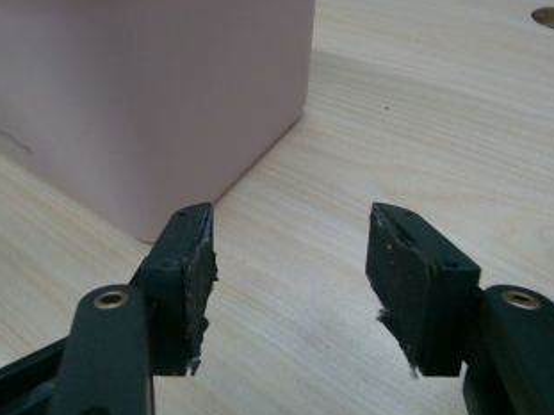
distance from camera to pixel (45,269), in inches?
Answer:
Depth: 7.1 in.
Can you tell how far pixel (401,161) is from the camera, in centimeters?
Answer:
Somewhere near 23.0 cm.
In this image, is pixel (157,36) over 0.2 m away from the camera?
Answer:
no
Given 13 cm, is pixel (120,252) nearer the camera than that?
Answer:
no
